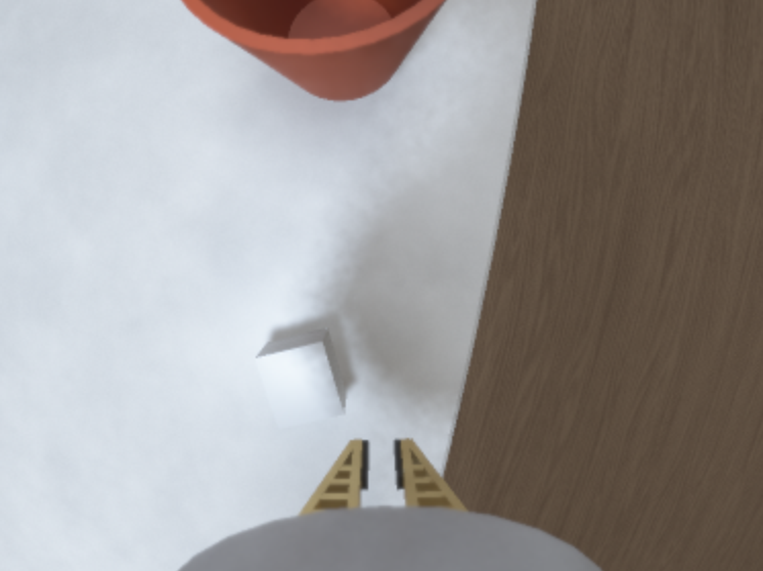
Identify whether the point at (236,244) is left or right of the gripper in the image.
Pretty sure it's left.
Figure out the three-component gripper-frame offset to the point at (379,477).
About 0 inches left, 2 inches down and 2 inches forward.
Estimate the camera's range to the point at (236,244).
Maybe 7 inches.
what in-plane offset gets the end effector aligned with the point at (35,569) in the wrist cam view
Correction is 8 inches left and 5 inches down.
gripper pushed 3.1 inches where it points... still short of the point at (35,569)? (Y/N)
N.
